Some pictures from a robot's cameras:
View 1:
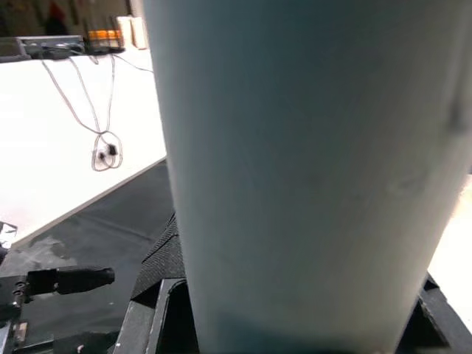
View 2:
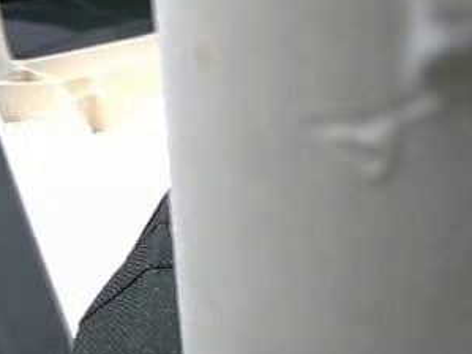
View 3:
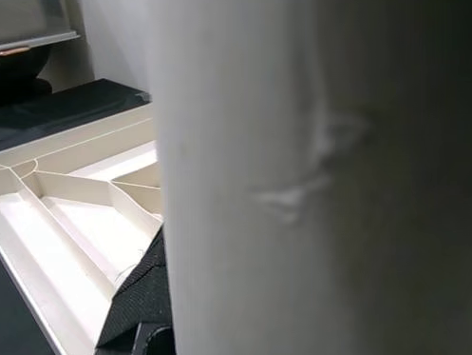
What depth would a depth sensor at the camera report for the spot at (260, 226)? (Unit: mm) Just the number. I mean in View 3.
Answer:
48
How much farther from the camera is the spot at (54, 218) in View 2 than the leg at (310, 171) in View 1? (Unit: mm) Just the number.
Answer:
311
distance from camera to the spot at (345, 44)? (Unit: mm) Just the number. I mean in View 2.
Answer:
41
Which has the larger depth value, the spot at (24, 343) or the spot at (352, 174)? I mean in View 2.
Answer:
spot at (24, 343)
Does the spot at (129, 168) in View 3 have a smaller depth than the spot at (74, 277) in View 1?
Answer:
no
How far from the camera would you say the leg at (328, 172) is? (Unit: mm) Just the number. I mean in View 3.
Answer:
43
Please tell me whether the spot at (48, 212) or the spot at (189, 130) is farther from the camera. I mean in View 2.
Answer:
spot at (48, 212)
